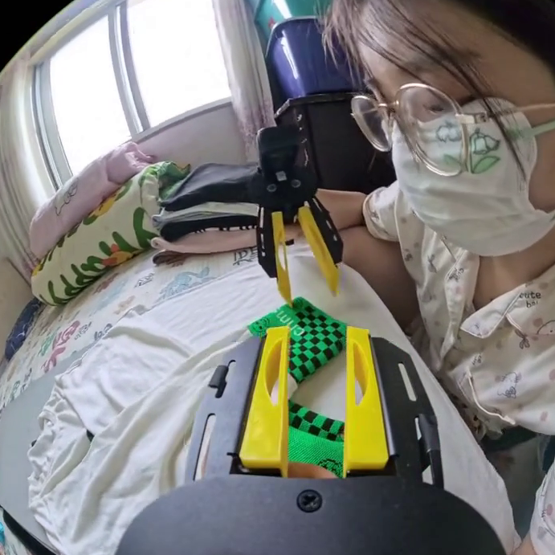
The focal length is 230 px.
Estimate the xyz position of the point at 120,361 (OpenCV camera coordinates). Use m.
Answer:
(-0.514, 0.233, 0.601)

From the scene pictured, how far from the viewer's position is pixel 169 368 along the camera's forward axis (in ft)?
1.699

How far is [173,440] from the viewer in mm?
352

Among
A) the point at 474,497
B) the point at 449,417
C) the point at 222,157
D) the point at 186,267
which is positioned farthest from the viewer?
the point at 222,157

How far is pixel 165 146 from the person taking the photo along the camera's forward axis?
2060mm

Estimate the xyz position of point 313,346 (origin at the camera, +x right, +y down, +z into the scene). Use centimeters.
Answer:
(6.5, 12.6, 39.8)

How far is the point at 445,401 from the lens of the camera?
268mm

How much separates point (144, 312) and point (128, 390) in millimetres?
343

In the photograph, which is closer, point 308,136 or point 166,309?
point 166,309

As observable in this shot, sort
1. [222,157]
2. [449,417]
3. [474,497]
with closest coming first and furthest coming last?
[474,497] → [449,417] → [222,157]

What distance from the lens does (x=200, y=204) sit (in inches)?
40.33

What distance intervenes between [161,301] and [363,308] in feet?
2.516

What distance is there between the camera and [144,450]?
0.343 metres

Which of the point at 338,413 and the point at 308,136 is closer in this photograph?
the point at 338,413

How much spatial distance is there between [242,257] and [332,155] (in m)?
0.906

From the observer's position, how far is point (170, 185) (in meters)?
1.727

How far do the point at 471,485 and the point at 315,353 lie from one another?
349 millimetres

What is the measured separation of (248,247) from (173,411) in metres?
0.729

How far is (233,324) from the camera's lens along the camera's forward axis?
58.3 cm

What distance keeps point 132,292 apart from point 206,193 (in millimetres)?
603

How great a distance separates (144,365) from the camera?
555mm

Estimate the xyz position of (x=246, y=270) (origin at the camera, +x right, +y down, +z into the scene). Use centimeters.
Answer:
(-11.0, -2.7, 79.8)

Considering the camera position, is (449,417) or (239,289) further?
(239,289)
